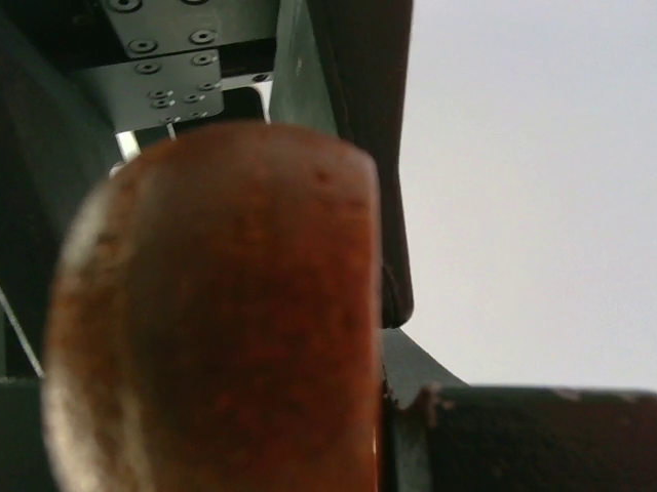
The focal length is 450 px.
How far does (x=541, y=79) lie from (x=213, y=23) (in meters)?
0.615

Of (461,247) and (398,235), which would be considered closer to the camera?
(398,235)

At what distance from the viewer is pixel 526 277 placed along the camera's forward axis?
0.591 metres

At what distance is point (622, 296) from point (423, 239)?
0.274m

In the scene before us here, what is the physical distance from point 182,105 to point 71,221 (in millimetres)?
89

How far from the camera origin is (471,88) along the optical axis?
65.0 cm

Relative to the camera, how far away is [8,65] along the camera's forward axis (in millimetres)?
75

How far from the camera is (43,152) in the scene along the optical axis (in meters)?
0.077

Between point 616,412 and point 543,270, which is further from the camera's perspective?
point 543,270

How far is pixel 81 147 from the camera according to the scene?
103 millimetres

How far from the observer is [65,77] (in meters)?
0.116

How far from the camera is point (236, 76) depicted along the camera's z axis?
150mm

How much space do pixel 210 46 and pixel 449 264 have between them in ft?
1.851

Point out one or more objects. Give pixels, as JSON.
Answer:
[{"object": "wooden rolling pin", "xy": [215, 318]}]

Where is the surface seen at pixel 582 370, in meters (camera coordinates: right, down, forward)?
(0.330, 0.162, 0.549)

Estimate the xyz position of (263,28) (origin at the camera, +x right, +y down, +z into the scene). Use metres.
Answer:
(-0.018, -0.060, 0.123)

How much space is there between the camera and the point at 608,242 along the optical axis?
0.546 metres

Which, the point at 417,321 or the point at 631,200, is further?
the point at 417,321
